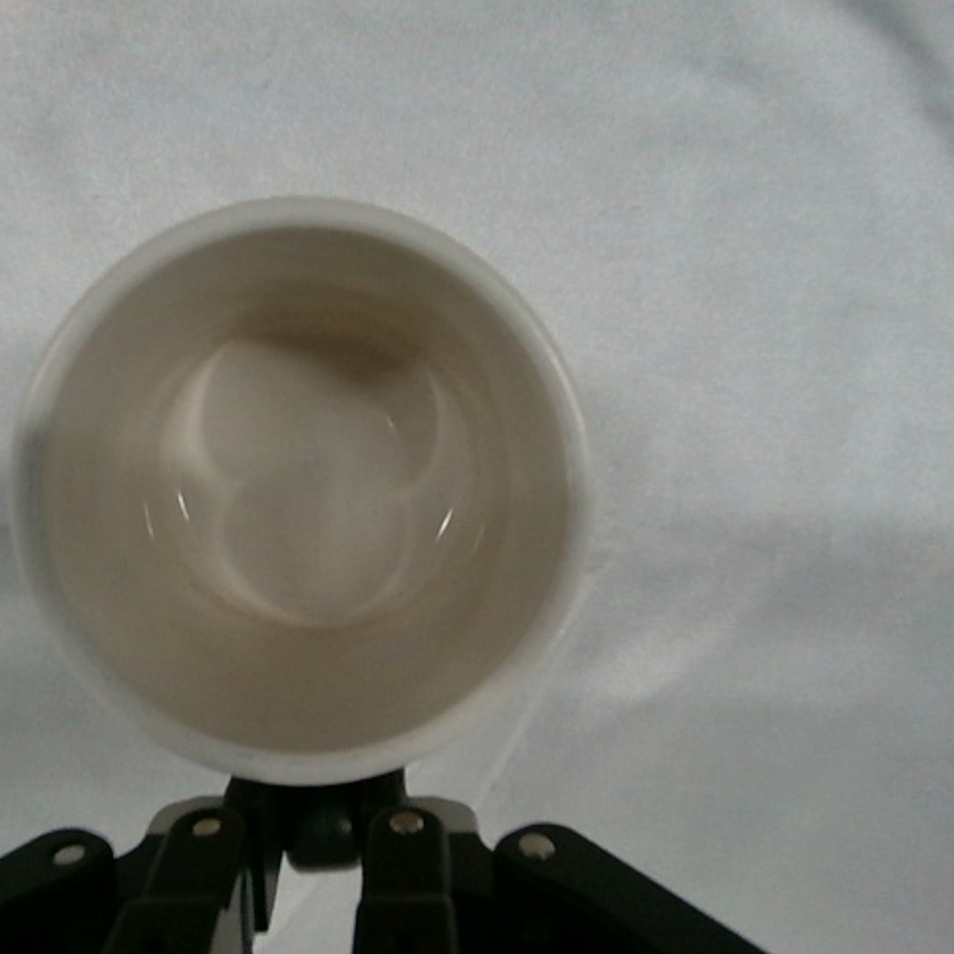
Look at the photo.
Operator: I need the width of the off-white ceramic mug.
Robot: around 10.3 centimeters
Operator: If I'm looking through this camera, how far away is the off-white ceramic mug?
Robot: around 20.2 centimeters
Operator: How far is the cloth at <744, 197> located from the off-white ceramic mug at <303, 487>?
Robot: around 15.7 centimeters
